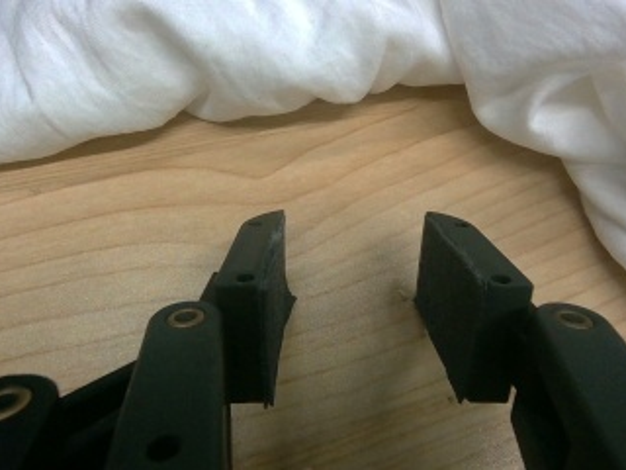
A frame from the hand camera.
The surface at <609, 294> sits 4.6 inches from the camera.
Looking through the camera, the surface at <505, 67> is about 4.8 inches away.
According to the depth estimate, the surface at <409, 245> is 4.8 inches from the camera.
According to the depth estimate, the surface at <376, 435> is 3.9 inches from the camera.
